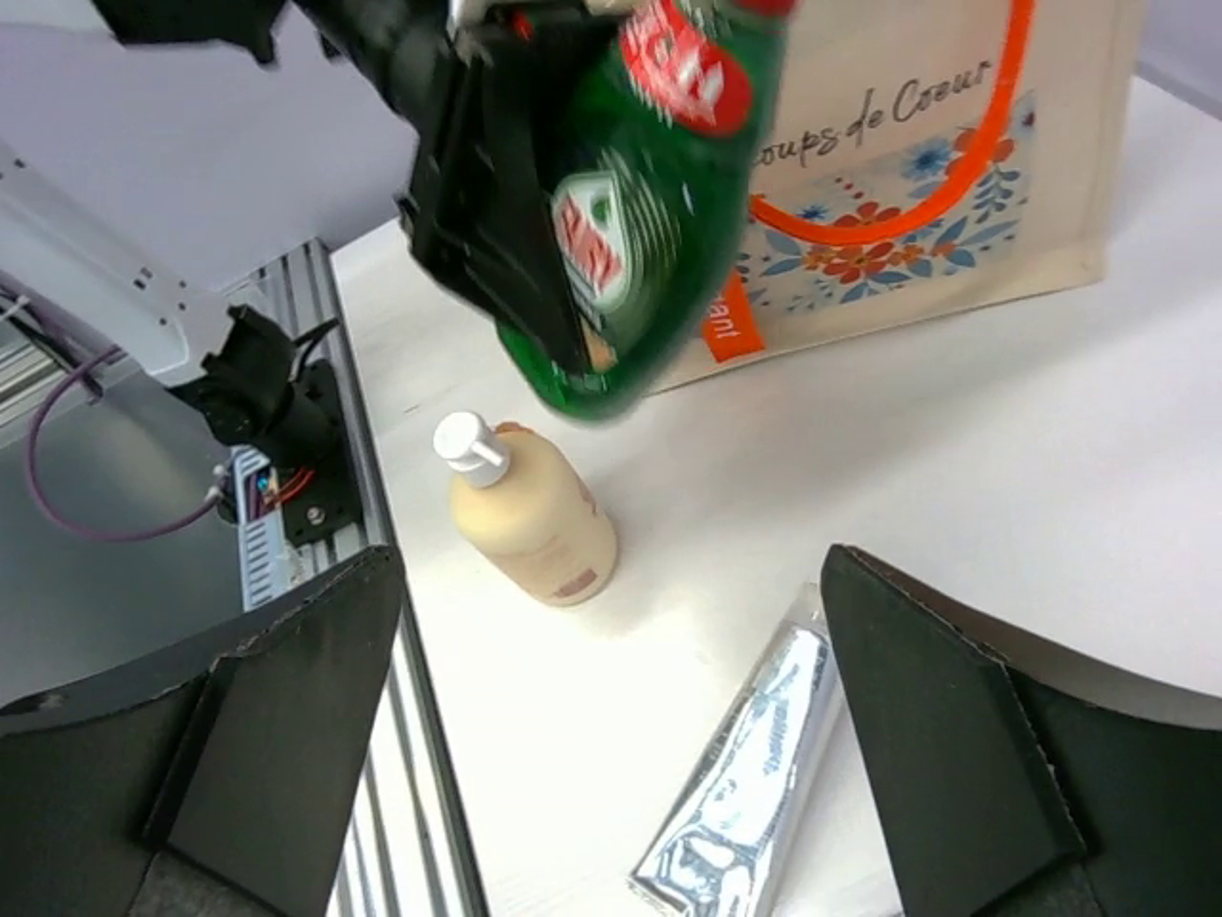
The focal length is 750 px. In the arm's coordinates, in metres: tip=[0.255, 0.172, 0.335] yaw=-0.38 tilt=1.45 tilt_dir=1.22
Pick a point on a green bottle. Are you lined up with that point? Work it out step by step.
Green bottle: pixel (663, 128)
Spot straight below the gripper: (779, 804)
Offset right in the image ≈ 0.016 m (measured in the arm's xy plane; from this camera angle, the point appears left of the landing spot)
Offset up in the image ≈ 0.151 m
Image right, in the arm's axes = (cos(yaw), sin(yaw)) = (cos(-0.38), sin(-0.38)) = (0.929, -0.371)
Image up, in the arm's axes = (-sin(yaw), cos(yaw)) = (0.371, 0.929)
Move = offset right · image right + offset up · image up = 0.016 · (0.929, -0.371) + 0.151 · (0.371, 0.929) = (0.071, 0.134) m
Target = tip + move = (0.255, 0.172) + (0.071, 0.134) = (0.326, 0.306) m
Distance to move = √(0.071² + 0.134²) = 0.152 m
Lined up (within 0.02 m)? 0.152 ≥ 0.02, so no
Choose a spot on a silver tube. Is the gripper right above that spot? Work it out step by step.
Silver tube: pixel (715, 860)
Spot straight below the gripper: (779, 804)
Offset right in the image ≈ -0.038 m
Offset up in the image ≈ -0.025 m
Image right, in the arm's axes = (cos(yaw), sin(yaw)) = (cos(-0.38), sin(-0.38)) = (0.929, -0.371)
Image up, in the arm's axes = (-sin(yaw), cos(yaw)) = (0.371, 0.929)
Move = offset right · image right + offset up · image up = -0.038 · (0.929, -0.371) + (-0.025) · (0.371, 0.929) = (-0.045, -0.009) m
Target = tip + move = (0.255, 0.172) + (-0.045, -0.009) = (0.210, 0.163) m
Distance to move = √((-0.045)² + (-0.009)²) = 0.046 m
Lined up (within 0.02 m)? 0.046 ≥ 0.02, so no
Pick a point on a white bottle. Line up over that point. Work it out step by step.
White bottle: pixel (524, 507)
Spot straight below the gripper: (779, 804)
Offset right in the image ≈ -0.114 m
Offset up in the image ≈ 0.147 m
Image right, in the arm's axes = (cos(yaw), sin(yaw)) = (cos(-0.38), sin(-0.38)) = (0.929, -0.371)
Image up, in the arm's axes = (-sin(yaw), cos(yaw)) = (0.371, 0.929)
Move = offset right · image right + offset up · image up = -0.114 · (0.929, -0.371) + 0.147 · (0.371, 0.929) = (-0.051, 0.179) m
Target = tip + move = (0.255, 0.172) + (-0.051, 0.179) = (0.204, 0.351) m
Distance to move = √((-0.051)² + 0.179²) = 0.186 m
Lined up before the move (within 0.02 m)? 0.186 ≥ 0.02, so no
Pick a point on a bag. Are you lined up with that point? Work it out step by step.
Bag: pixel (936, 176)
Spot straight below the gripper: (779, 804)
Offset right in the image ≈ 0.147 m
Offset up in the image ≈ 0.320 m
Image right, in the arm's axes = (cos(yaw), sin(yaw)) = (cos(-0.38), sin(-0.38)) = (0.929, -0.371)
Image up, in the arm's axes = (-sin(yaw), cos(yaw)) = (0.371, 0.929)
Move = offset right · image right + offset up · image up = 0.147 · (0.929, -0.371) + 0.320 · (0.371, 0.929) = (0.255, 0.243) m
Target = tip + move = (0.255, 0.172) + (0.255, 0.243) = (0.510, 0.415) m
Distance to move = √(0.255² + 0.243²) = 0.352 m
Lined up (within 0.02 m)? 0.352 ≥ 0.02, so no
